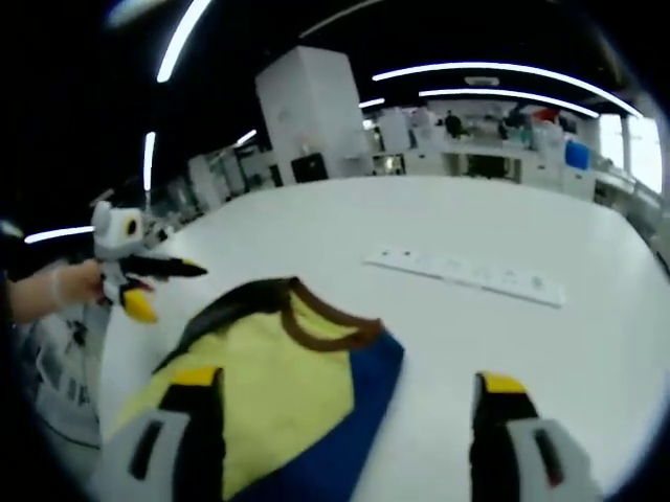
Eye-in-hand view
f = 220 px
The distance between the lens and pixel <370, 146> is 222 cm.
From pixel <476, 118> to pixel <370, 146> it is 451 cm.
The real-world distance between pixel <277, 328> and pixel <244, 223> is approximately 67 cm.
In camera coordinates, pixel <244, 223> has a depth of 79 cm.
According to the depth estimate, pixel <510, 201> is 45 cm from the camera.
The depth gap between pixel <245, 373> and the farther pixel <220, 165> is 455 cm.
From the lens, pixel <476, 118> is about 399 cm away.
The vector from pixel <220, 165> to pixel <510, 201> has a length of 632 cm.
